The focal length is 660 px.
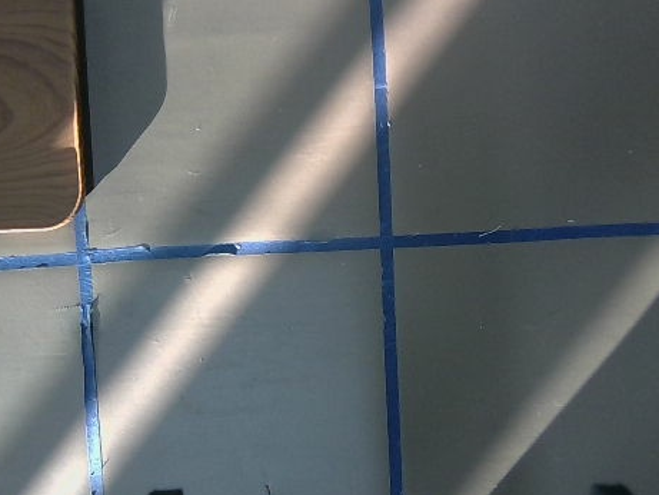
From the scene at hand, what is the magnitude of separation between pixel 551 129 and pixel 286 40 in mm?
219

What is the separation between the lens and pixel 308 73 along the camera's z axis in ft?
1.717

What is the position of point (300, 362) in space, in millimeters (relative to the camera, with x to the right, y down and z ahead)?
(-23, 93, 529)

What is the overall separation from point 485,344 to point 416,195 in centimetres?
13.1

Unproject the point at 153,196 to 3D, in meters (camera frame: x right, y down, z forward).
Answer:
(-0.140, -0.040, 0.528)

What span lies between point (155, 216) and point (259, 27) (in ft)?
0.558

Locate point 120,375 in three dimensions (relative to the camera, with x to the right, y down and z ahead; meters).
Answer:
(-0.168, 0.103, 0.532)

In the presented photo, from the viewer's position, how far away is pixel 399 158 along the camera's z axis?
1.718ft

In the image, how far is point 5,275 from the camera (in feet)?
1.744

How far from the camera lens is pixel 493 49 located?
52.0 cm

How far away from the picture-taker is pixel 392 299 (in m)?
0.526

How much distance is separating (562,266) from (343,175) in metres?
0.188

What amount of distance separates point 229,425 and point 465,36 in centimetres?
36.1

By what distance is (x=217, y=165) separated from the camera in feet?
1.726

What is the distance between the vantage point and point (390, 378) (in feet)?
1.733

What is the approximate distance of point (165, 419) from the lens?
532 mm

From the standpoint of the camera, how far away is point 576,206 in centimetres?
52.2

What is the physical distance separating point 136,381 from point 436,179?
0.290 meters
